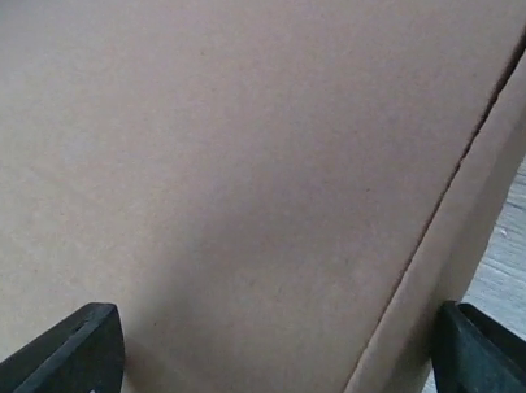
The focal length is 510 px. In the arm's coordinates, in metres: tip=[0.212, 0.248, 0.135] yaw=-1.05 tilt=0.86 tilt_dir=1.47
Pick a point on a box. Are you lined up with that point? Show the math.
Box: at (239, 112)
Spot straight below the gripper: (278, 333)
Error right in the picture ≈ -0.025 m
Error up in the picture ≈ 0.044 m
Picture right, in the arm's axes = (cos(yaw), sin(yaw)) = (cos(-1.05), sin(-1.05)) = (0.498, -0.867)
Picture up, in the arm's axes = (-sin(yaw), cos(yaw)) = (0.867, 0.498)
Move = error right × picture right + error up × picture up = -0.025 × (0.498, -0.867) + 0.044 × (0.867, 0.498) = (0.026, 0.044) m
Goal = tip + move = (0.212, 0.248) + (0.026, 0.044) = (0.238, 0.292) m
Distance to move = √(0.026² + 0.044²) = 0.051 m
Lined up (within 0.02 m)? 0.051 ≥ 0.02, so no
